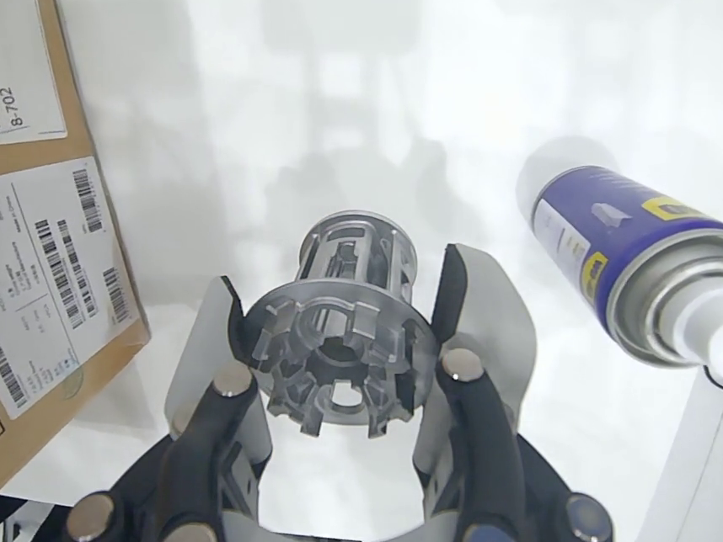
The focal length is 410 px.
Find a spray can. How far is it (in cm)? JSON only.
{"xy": [679, 288], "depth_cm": 10.4}
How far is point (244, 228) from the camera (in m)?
0.225
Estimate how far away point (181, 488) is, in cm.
6.7
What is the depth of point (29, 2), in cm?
17.4
